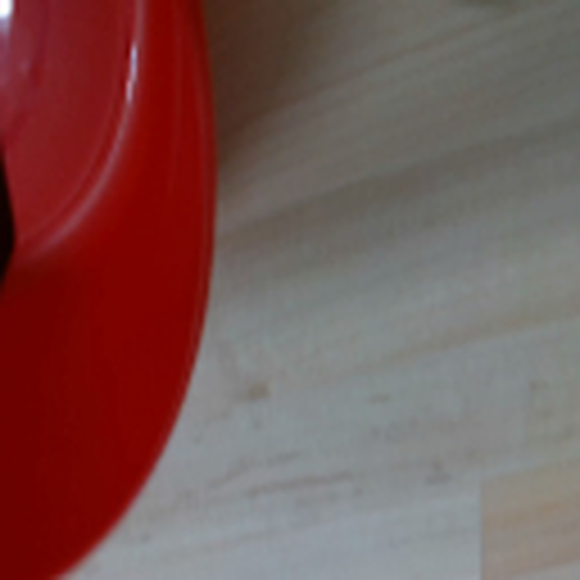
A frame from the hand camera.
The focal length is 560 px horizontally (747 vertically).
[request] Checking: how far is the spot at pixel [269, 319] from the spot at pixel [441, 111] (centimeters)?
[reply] around 4.6 cm
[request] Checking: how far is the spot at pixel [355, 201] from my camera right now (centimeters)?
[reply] around 10.8 cm
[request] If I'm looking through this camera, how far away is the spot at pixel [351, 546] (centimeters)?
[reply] around 14.5 cm
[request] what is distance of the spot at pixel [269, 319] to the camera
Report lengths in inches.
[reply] around 4.7 in
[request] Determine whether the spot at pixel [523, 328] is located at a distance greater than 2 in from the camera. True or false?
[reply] true
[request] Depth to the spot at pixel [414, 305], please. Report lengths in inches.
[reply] around 4.6 in
